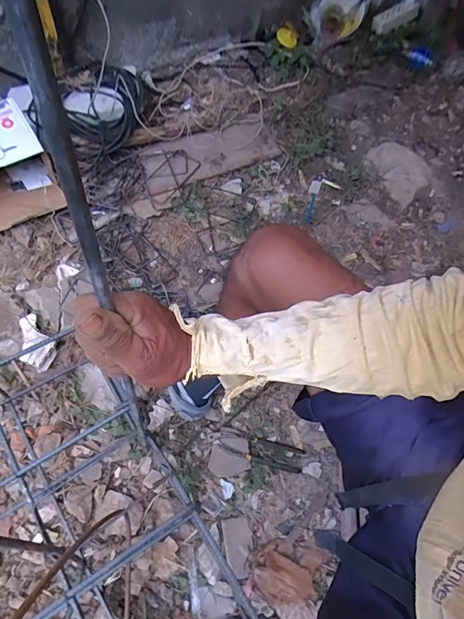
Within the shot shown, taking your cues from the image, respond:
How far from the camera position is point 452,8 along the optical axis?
1.422 metres

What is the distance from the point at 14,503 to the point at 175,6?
143.1 centimetres

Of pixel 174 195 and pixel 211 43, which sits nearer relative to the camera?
pixel 174 195

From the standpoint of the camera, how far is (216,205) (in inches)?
43.13

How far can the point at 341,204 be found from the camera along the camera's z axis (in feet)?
3.646

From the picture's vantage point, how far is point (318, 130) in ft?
3.892

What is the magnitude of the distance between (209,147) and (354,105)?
48.4 cm

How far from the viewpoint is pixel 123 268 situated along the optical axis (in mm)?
970

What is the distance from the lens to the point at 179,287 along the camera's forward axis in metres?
0.964

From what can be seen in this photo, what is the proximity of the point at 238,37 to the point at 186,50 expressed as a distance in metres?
0.182

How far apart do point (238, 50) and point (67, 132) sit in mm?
660

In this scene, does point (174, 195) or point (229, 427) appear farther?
point (174, 195)

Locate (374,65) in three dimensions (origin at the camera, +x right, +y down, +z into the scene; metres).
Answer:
(0.457, -0.784, 1.343)

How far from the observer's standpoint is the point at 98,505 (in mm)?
702

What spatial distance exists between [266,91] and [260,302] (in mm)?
1059

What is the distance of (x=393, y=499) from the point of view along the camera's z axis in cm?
42.7

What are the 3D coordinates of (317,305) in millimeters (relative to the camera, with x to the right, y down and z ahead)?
(75, -3, 351)

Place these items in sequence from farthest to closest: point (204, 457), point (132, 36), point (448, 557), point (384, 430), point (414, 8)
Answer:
point (414, 8), point (132, 36), point (204, 457), point (384, 430), point (448, 557)

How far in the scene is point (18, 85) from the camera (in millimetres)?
1202

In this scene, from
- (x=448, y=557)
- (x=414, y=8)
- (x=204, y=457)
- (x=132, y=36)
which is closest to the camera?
(x=448, y=557)

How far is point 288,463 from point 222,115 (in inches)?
40.77

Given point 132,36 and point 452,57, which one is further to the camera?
point 452,57

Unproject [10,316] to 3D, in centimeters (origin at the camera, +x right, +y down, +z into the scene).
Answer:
(-49.9, 1.7, 84.3)
